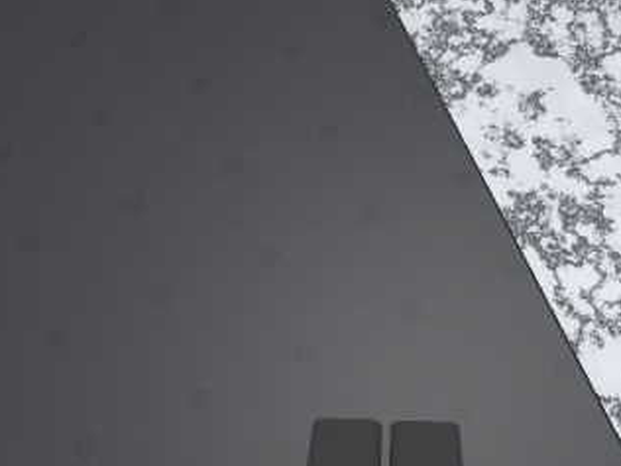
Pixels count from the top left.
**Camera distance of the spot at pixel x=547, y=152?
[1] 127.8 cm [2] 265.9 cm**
1

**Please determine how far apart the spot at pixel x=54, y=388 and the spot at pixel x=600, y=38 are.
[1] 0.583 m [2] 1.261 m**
2

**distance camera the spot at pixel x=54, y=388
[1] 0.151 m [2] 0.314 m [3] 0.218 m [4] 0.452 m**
2

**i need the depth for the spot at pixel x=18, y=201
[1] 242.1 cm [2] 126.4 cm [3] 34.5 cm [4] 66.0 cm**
3

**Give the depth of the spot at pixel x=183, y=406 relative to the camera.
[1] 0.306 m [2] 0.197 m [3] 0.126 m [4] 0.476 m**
1

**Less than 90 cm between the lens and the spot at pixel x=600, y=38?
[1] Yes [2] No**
2

